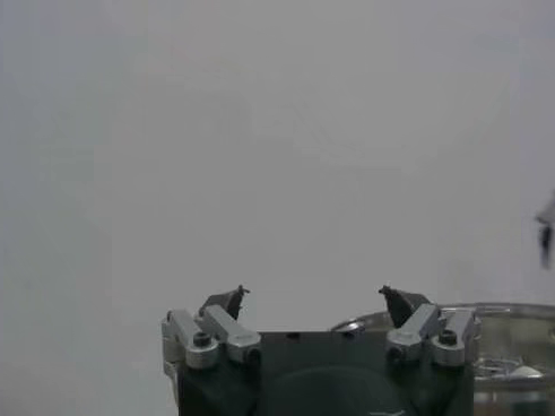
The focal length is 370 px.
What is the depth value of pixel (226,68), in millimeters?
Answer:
That's 723mm.
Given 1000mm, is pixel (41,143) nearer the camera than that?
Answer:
Yes
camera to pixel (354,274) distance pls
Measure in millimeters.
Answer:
725mm from the camera.
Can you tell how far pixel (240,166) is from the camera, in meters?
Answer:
Depth: 0.718m.
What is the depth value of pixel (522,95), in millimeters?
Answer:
Maybe 785mm.
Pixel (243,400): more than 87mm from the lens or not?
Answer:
Yes
